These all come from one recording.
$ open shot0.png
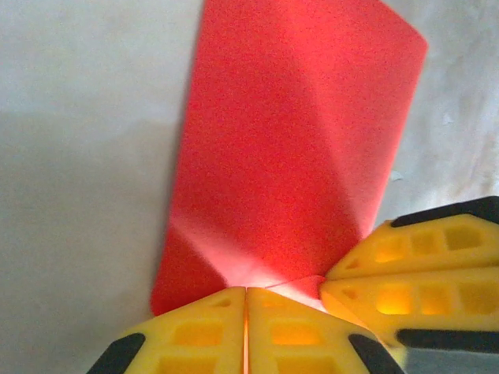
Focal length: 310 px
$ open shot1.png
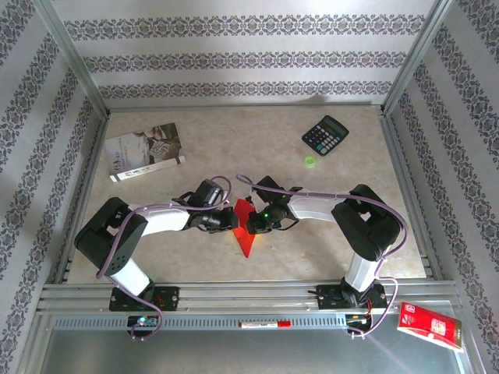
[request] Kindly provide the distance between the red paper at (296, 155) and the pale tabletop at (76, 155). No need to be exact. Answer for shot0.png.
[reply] Looks like 6 cm.
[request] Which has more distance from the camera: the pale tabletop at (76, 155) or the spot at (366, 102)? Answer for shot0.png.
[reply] The more distant is the spot at (366, 102).
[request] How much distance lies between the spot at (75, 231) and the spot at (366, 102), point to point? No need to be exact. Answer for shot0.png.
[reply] ~10 cm
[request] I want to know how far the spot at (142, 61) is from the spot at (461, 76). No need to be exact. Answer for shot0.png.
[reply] 17 cm
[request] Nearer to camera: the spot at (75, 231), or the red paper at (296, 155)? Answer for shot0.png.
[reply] It looks like the spot at (75, 231) is nearer.
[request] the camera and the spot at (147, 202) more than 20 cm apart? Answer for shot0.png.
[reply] Nope
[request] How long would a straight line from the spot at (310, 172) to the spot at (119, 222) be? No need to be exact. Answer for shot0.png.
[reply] About 6 cm, straight-line.
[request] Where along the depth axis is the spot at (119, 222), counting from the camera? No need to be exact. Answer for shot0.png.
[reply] Somewhere near 7 cm.
